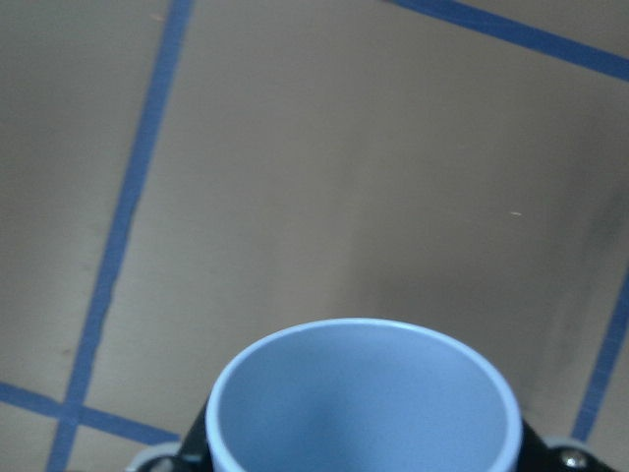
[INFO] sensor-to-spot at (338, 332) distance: 161 millimeters.
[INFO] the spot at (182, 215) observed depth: 216 millimeters.
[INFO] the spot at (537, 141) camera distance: 214 millimeters.
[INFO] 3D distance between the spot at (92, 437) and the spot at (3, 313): 74 millimeters.
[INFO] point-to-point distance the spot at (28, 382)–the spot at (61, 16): 175 millimeters.
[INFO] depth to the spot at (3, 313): 219 millimeters.
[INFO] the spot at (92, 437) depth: 223 millimeters.
